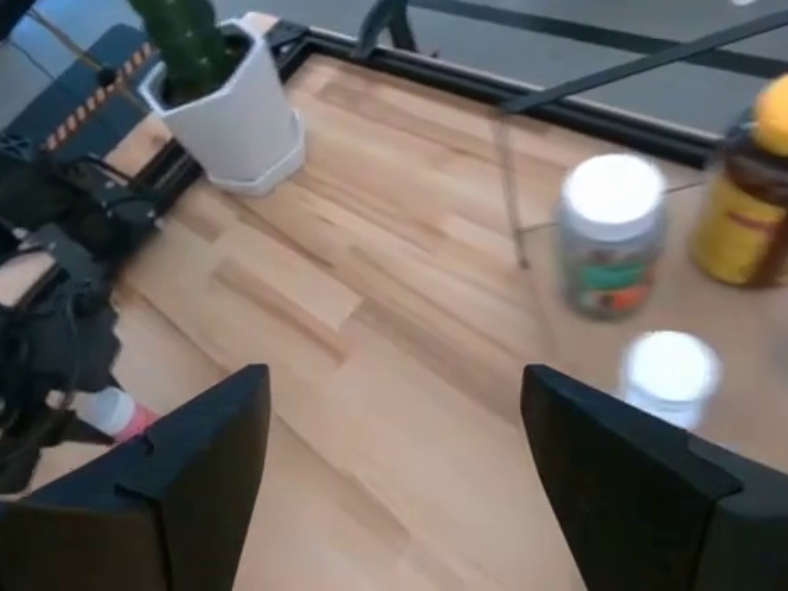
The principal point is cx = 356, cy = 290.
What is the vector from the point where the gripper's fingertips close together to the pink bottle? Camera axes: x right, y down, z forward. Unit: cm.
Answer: (-21.5, 7.8, 34.6)
